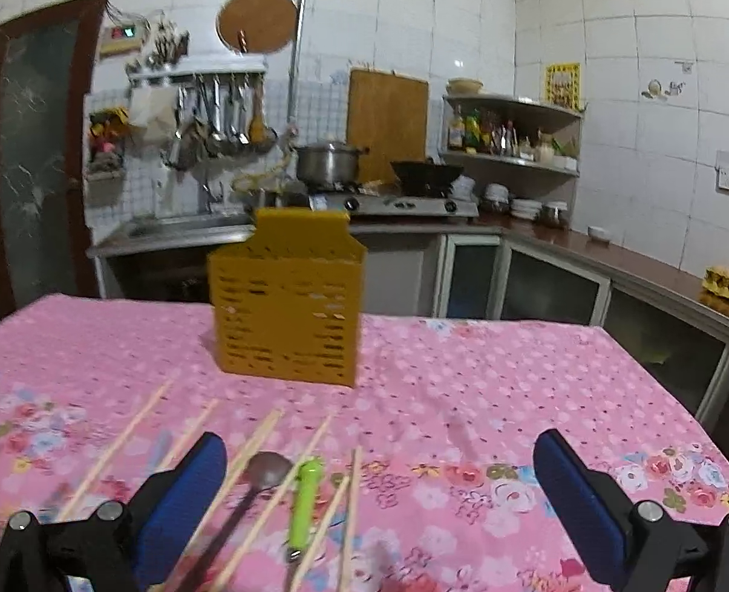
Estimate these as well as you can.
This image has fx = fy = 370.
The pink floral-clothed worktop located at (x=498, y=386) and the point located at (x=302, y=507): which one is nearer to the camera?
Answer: point located at (x=302, y=507)
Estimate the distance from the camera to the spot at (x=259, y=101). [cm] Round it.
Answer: 139
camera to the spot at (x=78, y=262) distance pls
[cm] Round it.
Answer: 133
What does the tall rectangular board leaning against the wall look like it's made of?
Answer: Wood
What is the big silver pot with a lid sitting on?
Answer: The stove
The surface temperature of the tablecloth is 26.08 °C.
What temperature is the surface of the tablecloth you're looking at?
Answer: The tablecloth's surface is at 26.08 °C.
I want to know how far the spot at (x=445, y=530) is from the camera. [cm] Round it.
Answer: 21
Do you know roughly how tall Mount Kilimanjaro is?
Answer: About 5,895 metres
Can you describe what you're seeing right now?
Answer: I see a kitchen with a pink floral-covered table holding chopsticks, a few utensils and a yellow-brown slotted basket, with a stove, sink and shelves behind it.
